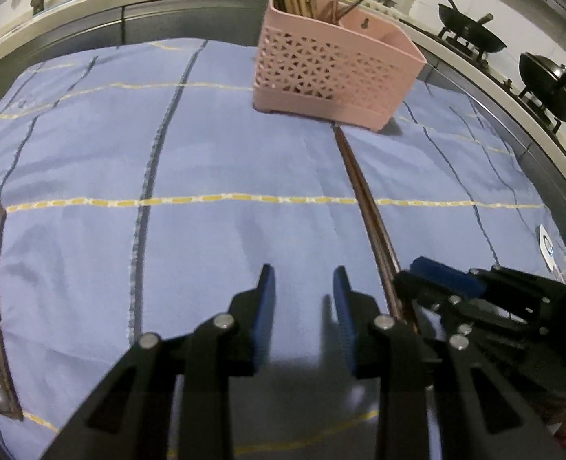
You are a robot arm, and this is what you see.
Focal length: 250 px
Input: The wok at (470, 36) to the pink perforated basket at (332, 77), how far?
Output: 83.6 cm
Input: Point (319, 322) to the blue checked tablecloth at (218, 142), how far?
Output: 15.3 cm
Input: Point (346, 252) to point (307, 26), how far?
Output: 18.1 cm
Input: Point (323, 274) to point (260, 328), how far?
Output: 7.8 cm
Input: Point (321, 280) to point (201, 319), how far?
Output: 7.6 cm
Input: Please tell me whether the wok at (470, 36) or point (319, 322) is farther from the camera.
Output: the wok at (470, 36)
